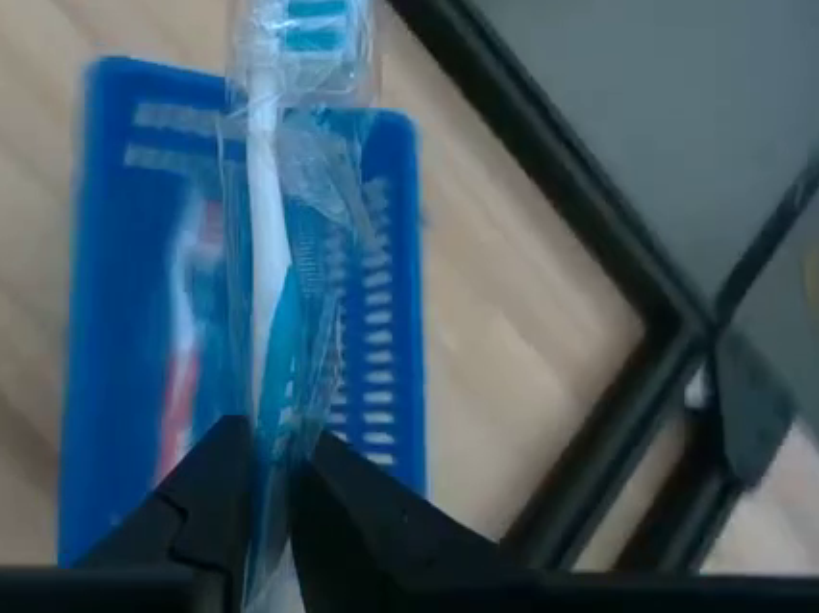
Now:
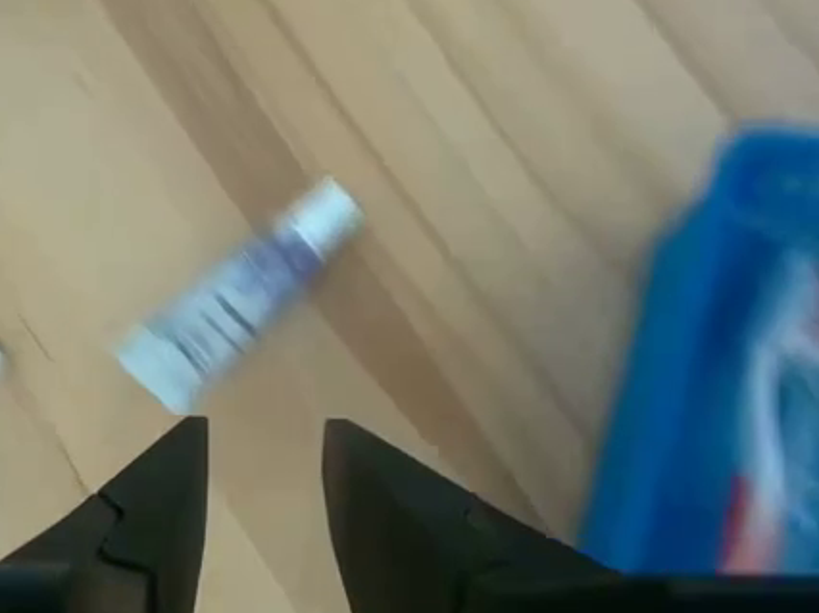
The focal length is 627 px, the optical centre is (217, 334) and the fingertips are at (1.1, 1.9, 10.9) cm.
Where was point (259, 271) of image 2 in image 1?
out of view
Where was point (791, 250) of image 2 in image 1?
[188, 186]
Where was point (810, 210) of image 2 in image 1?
[184, 144]
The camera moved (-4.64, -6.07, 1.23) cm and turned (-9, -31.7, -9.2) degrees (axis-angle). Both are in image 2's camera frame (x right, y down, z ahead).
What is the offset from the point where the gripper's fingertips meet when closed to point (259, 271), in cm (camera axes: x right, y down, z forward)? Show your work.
Match in image 1: out of view, so can't triangulate
Estimated depth ~ 21.7 cm
Right of the camera = (x - centre x) * depth / focal length = (259 - 217) * 21.7 / 627 = 1.5 cm
Down from the camera = (y - centre y) * depth / focal length = (271 - 334) * 21.7 / 627 = -2.2 cm
From the fingertips = (right, down, depth) - fingertips = (1.5, -2.2, 21.7) - (1.1, 1.9, 10.9) = (0.4, -4.1, 10.8) cm
Between the fingers? no
